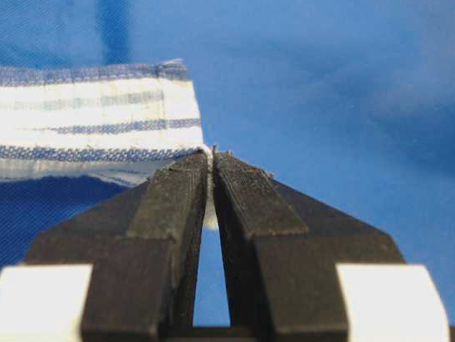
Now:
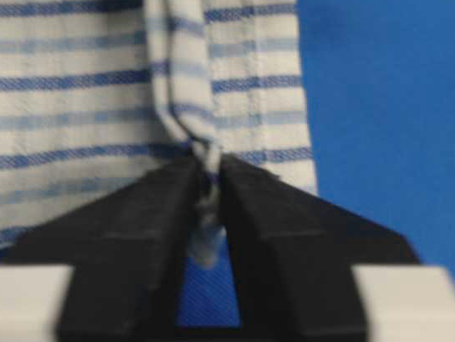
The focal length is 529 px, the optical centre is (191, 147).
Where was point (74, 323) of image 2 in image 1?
on the gripper
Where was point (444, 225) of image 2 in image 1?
out of view
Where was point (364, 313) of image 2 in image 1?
on the gripper
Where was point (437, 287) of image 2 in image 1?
on the gripper
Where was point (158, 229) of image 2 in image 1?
on the gripper
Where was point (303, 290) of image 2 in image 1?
on the gripper
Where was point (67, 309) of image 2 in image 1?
on the gripper
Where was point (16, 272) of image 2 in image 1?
on the gripper
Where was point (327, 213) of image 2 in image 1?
on the gripper
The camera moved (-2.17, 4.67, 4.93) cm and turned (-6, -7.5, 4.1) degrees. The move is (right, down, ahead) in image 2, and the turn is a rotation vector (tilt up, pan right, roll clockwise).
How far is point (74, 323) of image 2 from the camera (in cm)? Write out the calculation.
Same point in image 1: it moves with the camera, so can't triangulate
Estimated depth ≈ 6.2 cm
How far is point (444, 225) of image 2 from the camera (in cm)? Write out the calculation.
Same point in image 1: out of view, so can't triangulate
Estimated depth ≈ 19.3 cm
